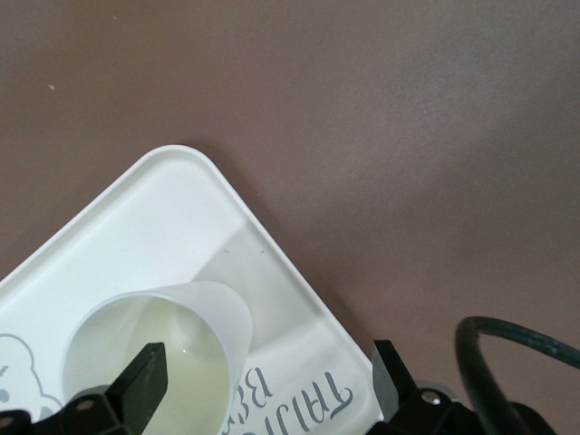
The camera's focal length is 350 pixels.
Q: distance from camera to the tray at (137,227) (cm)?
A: roughly 23.2 cm
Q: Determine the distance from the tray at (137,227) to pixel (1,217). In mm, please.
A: roughly 105 mm
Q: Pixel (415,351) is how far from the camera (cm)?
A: roughly 21.8 cm
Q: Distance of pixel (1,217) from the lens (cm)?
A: roughly 24.7 cm
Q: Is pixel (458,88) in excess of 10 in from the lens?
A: no
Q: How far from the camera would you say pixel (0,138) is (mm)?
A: roughly 246 mm
